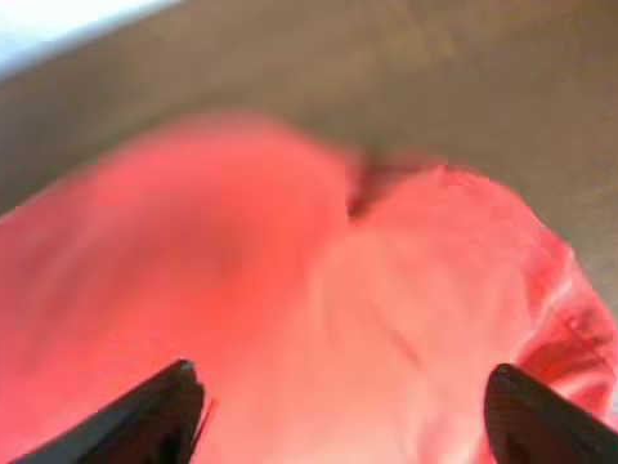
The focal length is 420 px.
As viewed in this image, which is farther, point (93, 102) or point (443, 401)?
point (93, 102)

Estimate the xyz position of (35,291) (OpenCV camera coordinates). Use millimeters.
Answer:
(-210, 46, 338)

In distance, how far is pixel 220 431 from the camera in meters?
0.292

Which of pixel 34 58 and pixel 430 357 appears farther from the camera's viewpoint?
pixel 34 58

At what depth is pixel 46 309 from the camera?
13.15 inches

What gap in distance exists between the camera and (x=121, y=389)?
0.312m

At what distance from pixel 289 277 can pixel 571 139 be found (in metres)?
0.220

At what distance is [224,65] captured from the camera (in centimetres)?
34.0

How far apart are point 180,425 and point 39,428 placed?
30.7cm

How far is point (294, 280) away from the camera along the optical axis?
0.299 meters

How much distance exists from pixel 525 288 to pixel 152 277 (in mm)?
265

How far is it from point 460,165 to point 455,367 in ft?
0.455

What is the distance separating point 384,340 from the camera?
280mm

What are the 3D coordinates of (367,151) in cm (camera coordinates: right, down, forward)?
(4.4, -5.9, 30.5)

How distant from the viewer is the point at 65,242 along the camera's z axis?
0.341 metres

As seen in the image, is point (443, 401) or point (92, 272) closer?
point (443, 401)

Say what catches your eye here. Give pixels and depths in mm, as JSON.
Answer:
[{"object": "shirt", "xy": [256, 284], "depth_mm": 304}]

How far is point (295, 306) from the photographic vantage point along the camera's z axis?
295 mm
